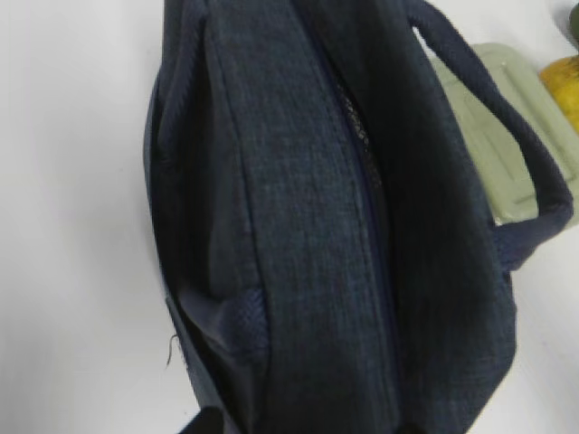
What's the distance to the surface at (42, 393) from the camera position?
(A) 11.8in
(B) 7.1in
(A)
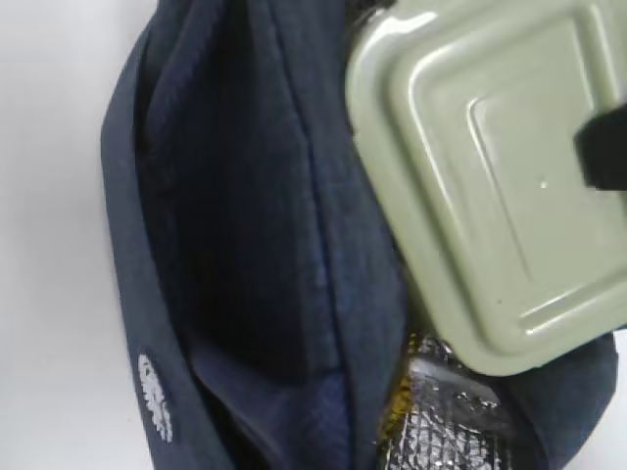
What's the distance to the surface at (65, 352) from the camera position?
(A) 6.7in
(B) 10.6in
(B)
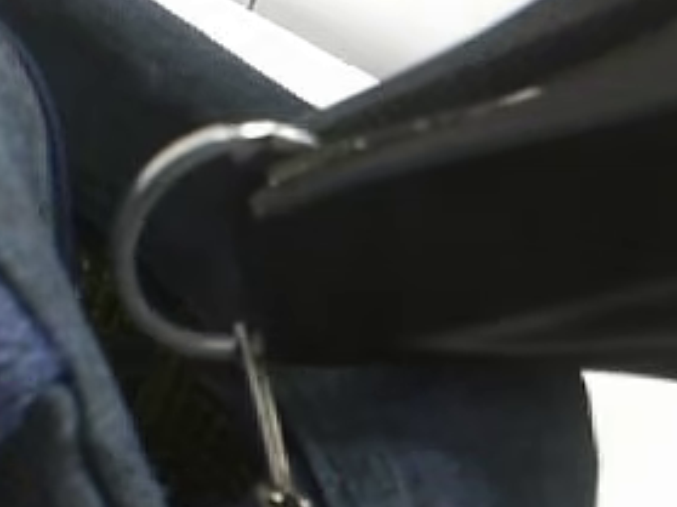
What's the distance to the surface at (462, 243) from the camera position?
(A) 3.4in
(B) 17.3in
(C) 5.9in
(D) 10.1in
(C)
